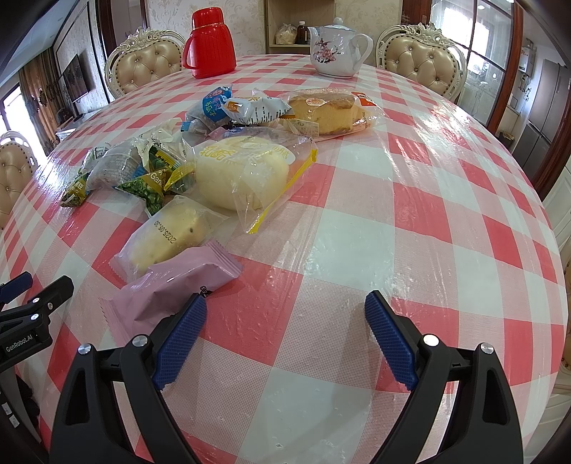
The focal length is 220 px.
The actual distance between pixel (x=209, y=152) and pixel (x=194, y=112) is close to 13 centimetres.
The camera sees pixel (x=434, y=106) at a depth of 37 centimetres.
The distance between the lens and pixel (x=194, y=112) is 21 centimetres.
In this photo, of pixel (x=209, y=152) and pixel (x=172, y=292), the more distant one is pixel (x=209, y=152).
Seen from the camera, pixel (x=357, y=200) lies at a depth of 17 centimetres.
As the crow flies, pixel (x=434, y=106) to pixel (x=286, y=343) is 57 centimetres.
The nearer to the camera, of pixel (x=286, y=343) and pixel (x=421, y=221), is pixel (x=286, y=343).
Pixel (x=172, y=292) lies at a distance from pixel (x=357, y=200) of about 15 centimetres.
